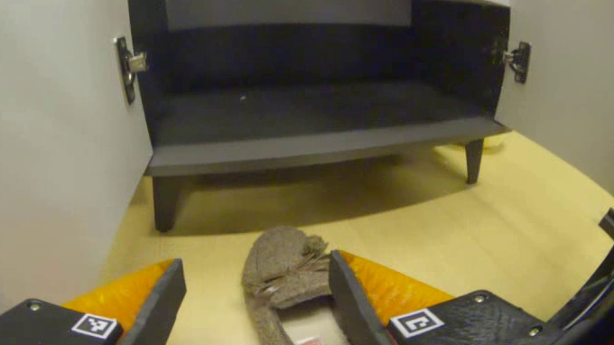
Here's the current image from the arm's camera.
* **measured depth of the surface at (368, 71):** 61.7 cm.
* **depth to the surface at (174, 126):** 33.6 cm.
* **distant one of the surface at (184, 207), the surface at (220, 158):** The surface at (184, 207).
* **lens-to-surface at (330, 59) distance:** 57.0 cm.
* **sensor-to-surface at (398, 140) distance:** 33.3 cm.
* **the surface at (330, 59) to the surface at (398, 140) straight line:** 33.4 cm.
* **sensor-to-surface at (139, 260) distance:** 29.1 cm.
